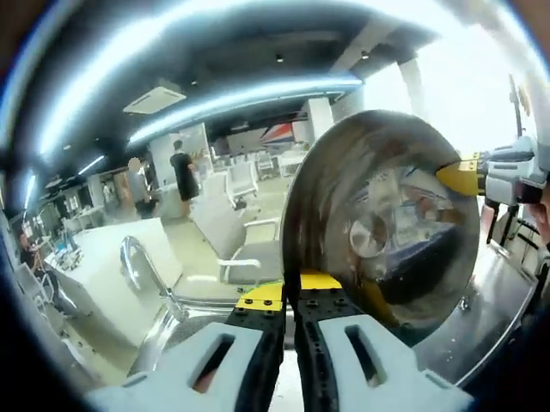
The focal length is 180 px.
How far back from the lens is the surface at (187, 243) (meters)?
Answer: The estimated depth of the surface at (187, 243) from the camera is 2.55 m.
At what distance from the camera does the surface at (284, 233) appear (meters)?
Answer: In camera coordinates, the surface at (284, 233) has a depth of 0.10 m.
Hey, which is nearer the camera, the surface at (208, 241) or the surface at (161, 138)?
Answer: Depth-wise, of the surface at (208, 241) and the surface at (161, 138), the nearer is the surface at (208, 241).
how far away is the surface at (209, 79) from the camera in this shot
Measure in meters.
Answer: Relative to the camera, the surface at (209, 79) sits at a depth of 2.70 m.
